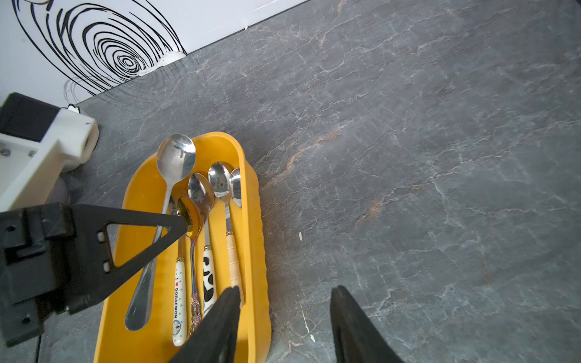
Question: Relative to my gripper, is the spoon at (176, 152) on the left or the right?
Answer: left

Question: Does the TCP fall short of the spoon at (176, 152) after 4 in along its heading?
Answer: yes

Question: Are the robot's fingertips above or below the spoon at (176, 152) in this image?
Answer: below

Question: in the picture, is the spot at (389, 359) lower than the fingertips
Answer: yes

